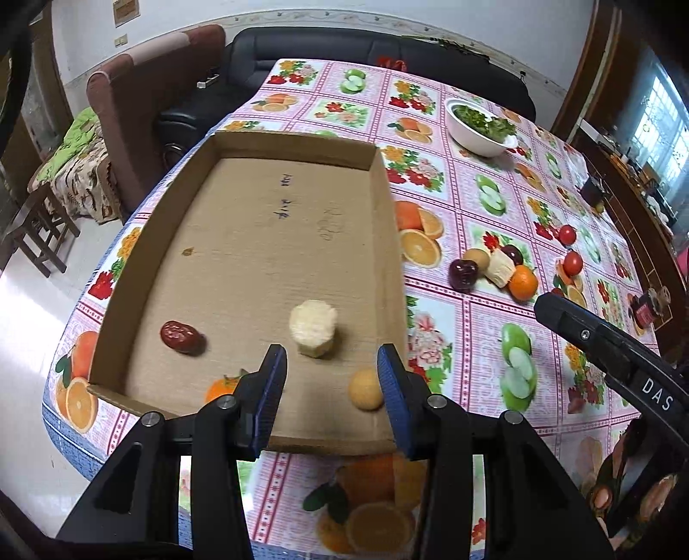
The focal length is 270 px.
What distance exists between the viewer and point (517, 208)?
308mm

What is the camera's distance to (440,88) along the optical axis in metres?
0.424

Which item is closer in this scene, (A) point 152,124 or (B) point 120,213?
(A) point 152,124

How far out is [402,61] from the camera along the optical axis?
0.939 metres

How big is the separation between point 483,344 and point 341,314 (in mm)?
129

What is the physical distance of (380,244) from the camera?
0.228 meters

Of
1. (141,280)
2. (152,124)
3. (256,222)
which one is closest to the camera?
(141,280)

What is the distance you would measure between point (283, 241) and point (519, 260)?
241mm

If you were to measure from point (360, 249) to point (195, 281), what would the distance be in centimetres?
14.5

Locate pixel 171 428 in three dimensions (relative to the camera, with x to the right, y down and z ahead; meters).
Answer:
(-0.052, 0.048, 0.066)

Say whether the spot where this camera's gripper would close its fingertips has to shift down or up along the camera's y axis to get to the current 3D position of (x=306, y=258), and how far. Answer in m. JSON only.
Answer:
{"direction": "up", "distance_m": 0.055}

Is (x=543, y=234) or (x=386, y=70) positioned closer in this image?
(x=543, y=234)

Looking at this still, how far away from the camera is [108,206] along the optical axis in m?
1.124

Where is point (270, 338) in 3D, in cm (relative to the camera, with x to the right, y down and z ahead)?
(-4.3, 4.0, 18.2)

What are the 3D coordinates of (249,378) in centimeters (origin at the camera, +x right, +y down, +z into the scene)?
(-3.1, 3.6, 9.2)

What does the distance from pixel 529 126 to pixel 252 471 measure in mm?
803

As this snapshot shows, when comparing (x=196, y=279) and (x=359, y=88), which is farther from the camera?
(x=359, y=88)

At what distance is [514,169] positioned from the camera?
1.217 ft

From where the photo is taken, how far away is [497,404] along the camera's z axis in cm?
17.0

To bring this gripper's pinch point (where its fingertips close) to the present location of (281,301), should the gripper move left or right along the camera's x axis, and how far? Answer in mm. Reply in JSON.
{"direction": "left", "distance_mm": 38}

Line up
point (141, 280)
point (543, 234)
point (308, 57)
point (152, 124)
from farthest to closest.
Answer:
point (308, 57) → point (152, 124) → point (543, 234) → point (141, 280)

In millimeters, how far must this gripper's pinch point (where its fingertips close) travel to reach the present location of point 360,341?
63

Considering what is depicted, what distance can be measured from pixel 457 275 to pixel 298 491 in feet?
0.684

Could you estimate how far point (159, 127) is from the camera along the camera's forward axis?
93.1 centimetres

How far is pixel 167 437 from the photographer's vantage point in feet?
0.203

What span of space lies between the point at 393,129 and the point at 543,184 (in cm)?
31.6

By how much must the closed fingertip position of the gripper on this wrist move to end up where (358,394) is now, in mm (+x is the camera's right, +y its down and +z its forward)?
(17, 34, 22)
